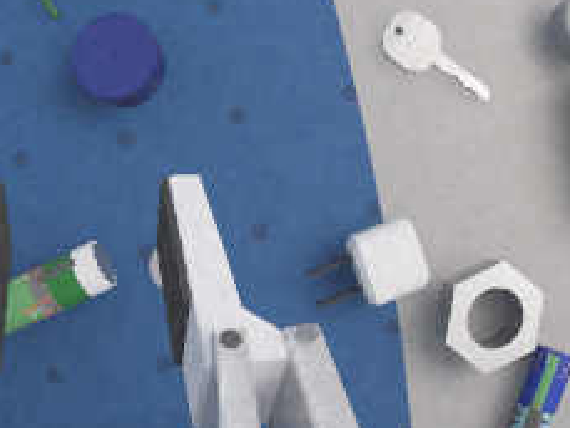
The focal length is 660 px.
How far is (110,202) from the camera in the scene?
27.3cm

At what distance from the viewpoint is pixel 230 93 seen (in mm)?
273

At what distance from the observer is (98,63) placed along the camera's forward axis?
0.251 metres

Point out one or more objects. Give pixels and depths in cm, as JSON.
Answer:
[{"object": "key", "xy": [424, 51], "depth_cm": 27.1}, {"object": "battery", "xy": [58, 284], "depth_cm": 25.2}, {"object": "charger", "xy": [382, 262], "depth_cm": 24.7}, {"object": "nut", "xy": [513, 324], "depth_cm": 26.2}, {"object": "cylinder", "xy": [118, 60], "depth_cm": 25.1}]

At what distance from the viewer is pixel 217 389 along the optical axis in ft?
0.372

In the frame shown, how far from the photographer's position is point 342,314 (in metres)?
0.273

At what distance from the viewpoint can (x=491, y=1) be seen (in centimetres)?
27.5

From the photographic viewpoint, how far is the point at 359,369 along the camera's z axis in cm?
27.3
